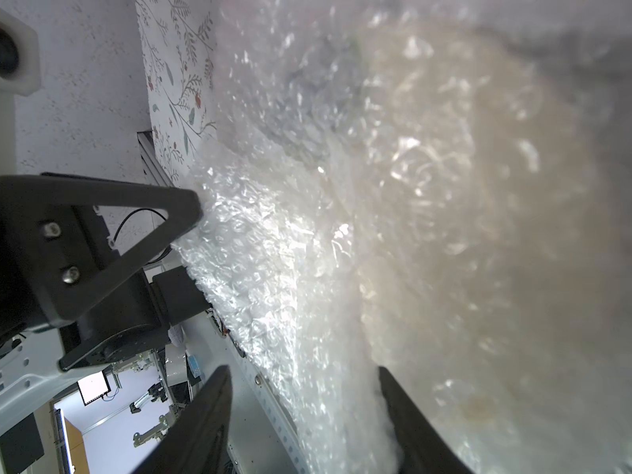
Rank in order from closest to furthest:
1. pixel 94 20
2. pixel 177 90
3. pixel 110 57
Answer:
pixel 177 90 < pixel 94 20 < pixel 110 57

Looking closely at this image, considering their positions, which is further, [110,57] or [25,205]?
[110,57]

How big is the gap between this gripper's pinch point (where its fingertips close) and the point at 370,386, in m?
0.02

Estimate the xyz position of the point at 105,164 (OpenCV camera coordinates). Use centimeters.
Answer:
(-39.4, -12.6, 46.9)

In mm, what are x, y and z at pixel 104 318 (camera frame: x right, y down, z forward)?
(-193, 69, 231)

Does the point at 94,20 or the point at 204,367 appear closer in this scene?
the point at 94,20

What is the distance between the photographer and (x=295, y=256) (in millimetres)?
133

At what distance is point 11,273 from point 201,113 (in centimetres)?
19.6

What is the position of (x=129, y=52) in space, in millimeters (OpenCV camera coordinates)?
(-297, -274, 398)

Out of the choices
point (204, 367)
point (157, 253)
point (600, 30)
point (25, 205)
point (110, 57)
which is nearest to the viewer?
point (600, 30)

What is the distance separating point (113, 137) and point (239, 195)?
484 millimetres

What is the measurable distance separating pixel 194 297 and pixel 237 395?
21.0 centimetres

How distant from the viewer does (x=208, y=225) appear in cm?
13.3

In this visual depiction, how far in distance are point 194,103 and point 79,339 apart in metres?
0.23

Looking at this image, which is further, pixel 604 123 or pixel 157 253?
pixel 157 253

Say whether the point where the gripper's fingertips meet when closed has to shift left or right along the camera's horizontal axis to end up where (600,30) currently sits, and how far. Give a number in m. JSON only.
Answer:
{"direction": "right", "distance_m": 0.069}

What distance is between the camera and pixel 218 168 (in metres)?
0.13

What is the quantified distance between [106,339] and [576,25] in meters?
0.33

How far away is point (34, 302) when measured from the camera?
0.10 metres

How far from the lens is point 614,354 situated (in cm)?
7.9

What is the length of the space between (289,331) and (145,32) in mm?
373

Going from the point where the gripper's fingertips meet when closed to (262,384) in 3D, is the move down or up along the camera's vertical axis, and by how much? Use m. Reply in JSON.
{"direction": "down", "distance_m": 0.117}

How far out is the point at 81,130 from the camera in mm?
415

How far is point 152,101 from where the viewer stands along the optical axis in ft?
1.16

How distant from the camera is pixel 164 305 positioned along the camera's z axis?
0.947ft

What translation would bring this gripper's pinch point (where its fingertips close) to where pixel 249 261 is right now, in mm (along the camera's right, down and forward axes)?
(-30, -37, 39)

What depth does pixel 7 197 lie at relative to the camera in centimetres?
9.0
